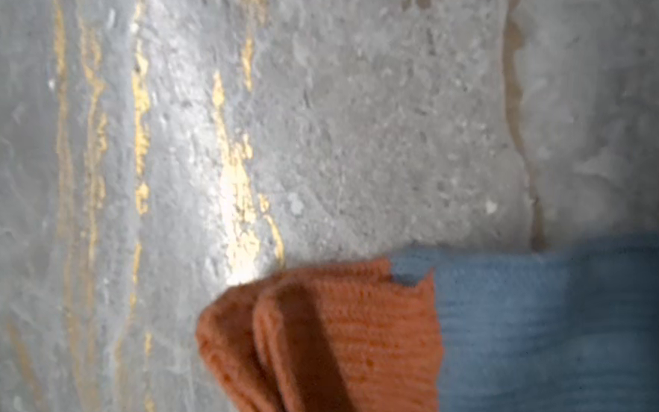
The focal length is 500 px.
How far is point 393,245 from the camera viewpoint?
9.5 centimetres

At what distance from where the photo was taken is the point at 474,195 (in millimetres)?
91

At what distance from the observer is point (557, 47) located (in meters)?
0.088

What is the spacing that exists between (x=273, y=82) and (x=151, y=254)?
0.042m

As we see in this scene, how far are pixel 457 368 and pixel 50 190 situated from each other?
9.0 cm

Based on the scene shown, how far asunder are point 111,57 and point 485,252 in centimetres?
8.1

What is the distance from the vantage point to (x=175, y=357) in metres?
0.105

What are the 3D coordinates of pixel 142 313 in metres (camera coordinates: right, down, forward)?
(-0.040, 0.021, 0.105)

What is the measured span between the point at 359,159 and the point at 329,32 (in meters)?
0.022

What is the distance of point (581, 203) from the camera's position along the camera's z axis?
88 millimetres

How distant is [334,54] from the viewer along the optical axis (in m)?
0.095

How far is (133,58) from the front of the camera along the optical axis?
0.102 m

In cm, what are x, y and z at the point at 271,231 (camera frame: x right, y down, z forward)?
(-1.2, 0.5, 9.9)

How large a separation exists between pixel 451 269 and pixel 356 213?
0.066 feet

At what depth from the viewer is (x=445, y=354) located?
0.285ft

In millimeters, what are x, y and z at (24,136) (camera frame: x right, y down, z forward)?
(-65, -14, 108)

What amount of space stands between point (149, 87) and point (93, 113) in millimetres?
14

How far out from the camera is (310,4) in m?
0.095
